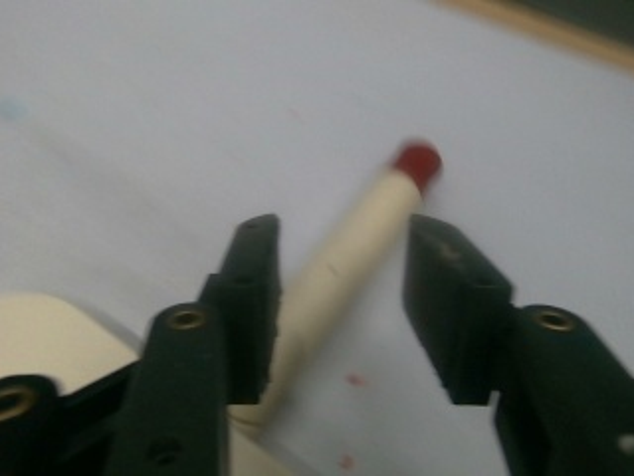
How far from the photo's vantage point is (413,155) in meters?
0.20

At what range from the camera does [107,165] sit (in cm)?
18.6

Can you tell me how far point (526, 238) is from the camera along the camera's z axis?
197mm

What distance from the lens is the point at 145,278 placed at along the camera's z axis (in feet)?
0.52

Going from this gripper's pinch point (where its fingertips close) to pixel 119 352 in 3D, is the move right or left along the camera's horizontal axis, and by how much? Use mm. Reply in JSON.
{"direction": "left", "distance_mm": 60}

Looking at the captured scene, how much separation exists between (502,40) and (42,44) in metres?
0.29

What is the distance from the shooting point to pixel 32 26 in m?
0.24

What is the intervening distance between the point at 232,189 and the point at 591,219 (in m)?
0.17

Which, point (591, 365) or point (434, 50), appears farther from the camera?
point (434, 50)

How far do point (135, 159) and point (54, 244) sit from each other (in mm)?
52

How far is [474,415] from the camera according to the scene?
0.480 feet

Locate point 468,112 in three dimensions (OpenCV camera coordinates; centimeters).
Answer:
(8.7, -7.2, 24.8)

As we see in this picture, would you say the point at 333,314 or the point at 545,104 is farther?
the point at 545,104

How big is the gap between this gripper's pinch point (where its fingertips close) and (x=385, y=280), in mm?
64

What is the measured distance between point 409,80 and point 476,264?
20.5 centimetres

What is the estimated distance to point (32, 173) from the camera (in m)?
0.18

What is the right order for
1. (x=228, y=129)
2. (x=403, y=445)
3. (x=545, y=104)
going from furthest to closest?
(x=545, y=104) > (x=228, y=129) > (x=403, y=445)

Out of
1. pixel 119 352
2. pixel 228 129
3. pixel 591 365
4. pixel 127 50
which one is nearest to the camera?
pixel 591 365

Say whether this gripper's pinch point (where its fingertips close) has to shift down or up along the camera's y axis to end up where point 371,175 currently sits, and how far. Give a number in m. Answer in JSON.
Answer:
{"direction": "up", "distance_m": 0.036}

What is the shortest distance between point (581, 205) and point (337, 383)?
158 millimetres

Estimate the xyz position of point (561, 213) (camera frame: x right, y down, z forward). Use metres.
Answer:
(0.119, -0.012, 0.211)

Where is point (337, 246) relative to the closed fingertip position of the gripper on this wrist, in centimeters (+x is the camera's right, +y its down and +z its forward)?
(0.2, -0.3, 5.8)

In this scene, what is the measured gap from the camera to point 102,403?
0.06 m

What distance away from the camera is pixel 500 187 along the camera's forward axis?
0.705 ft

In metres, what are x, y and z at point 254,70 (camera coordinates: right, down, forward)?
(-0.035, -0.095, 0.242)

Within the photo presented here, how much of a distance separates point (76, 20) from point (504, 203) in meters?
0.26

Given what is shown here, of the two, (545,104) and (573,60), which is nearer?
(545,104)
